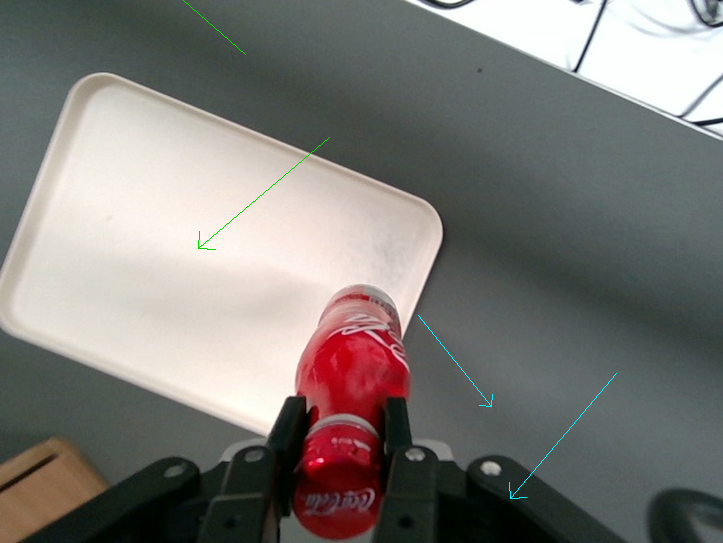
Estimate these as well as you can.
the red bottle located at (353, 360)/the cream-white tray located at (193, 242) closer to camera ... The red bottle
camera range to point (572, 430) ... 17 inches
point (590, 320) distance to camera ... 17 inches
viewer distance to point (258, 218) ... 17 inches
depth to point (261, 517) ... 3 inches
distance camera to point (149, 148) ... 17 inches
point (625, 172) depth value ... 17 inches
